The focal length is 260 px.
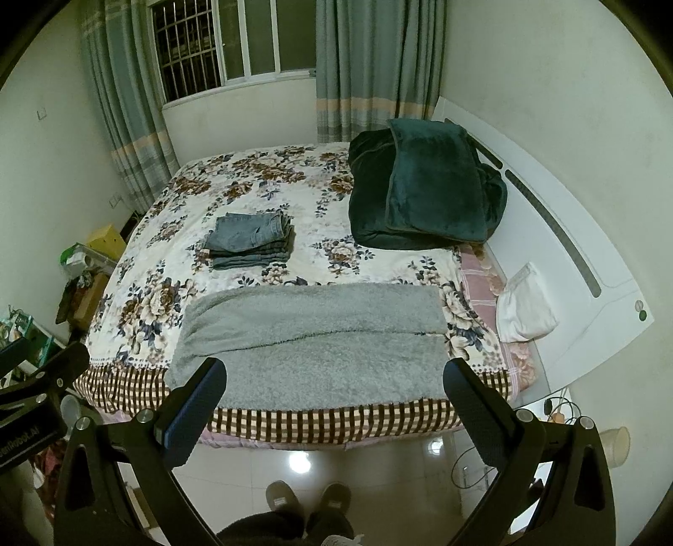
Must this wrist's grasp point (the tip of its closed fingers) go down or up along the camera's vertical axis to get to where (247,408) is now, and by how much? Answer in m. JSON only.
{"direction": "down", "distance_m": 0.317}

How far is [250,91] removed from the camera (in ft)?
4.83

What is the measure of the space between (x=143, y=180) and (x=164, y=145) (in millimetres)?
454

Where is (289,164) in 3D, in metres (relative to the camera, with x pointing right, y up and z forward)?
(-0.272, 0.725, 1.463)

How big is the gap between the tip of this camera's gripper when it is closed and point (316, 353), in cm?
63.1

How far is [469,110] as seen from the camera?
1.11 metres

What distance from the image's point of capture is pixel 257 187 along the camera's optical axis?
1.32m

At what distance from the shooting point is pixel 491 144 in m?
0.98

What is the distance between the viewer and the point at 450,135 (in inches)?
37.51

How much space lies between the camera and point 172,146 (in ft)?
5.68

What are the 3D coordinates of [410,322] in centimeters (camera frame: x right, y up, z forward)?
(24.5, -13.1, 79.3)

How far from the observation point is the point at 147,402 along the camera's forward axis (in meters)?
0.62

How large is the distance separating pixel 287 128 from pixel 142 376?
186.6 cm

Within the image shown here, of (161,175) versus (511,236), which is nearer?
(511,236)

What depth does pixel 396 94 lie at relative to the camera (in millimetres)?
1466

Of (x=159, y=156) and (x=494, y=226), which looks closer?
(x=494, y=226)

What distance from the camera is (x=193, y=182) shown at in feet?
4.70

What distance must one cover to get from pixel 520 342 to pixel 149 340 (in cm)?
135.8

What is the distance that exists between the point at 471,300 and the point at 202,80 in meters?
2.48

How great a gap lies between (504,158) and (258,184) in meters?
1.29

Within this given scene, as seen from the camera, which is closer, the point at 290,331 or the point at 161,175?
the point at 290,331

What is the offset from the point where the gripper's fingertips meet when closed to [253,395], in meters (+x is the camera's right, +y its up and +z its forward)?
(-0.225, -0.283, 0.521)

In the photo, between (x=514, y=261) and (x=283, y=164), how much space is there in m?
1.37

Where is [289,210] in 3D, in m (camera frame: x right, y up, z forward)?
(-0.209, 0.338, 1.181)

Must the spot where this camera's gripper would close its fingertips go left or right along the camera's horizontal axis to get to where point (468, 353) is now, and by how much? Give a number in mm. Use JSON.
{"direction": "right", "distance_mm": 430}
